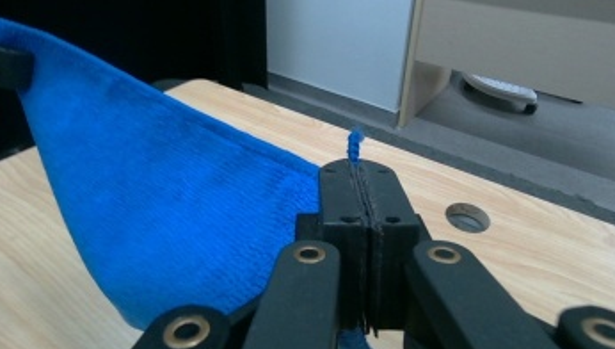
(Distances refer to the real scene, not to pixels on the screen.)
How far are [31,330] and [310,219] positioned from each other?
35.8 centimetres

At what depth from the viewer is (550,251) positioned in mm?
396

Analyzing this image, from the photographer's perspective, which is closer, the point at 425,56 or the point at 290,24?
the point at 425,56

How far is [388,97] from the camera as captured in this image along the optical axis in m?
1.693

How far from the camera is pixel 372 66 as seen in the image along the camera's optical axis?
167.1 centimetres

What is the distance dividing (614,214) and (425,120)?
797 mm

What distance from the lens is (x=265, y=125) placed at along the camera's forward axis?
23.82 inches

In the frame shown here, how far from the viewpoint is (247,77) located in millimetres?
2002

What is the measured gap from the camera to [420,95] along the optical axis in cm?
176.3

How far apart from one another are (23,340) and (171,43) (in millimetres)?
1572

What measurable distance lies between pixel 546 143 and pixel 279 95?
125.6 cm

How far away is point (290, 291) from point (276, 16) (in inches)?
77.61

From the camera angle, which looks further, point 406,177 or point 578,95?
point 578,95

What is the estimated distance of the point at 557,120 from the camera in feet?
5.730

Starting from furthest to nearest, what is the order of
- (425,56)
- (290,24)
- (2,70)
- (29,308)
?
(290,24)
(425,56)
(29,308)
(2,70)

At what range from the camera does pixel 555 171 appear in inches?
56.82

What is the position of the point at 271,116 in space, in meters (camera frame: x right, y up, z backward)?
(-0.058, 0.094, -0.629)

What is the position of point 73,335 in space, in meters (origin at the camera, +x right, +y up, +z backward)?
(-0.196, -0.135, -0.331)

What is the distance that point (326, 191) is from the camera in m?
0.092

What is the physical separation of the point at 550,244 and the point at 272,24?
1.758 metres

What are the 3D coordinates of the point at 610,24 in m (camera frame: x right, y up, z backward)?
(0.905, 0.449, -1.107)

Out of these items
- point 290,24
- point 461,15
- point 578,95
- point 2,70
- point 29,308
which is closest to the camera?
point 2,70

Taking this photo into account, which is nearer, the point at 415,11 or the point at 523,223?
the point at 523,223
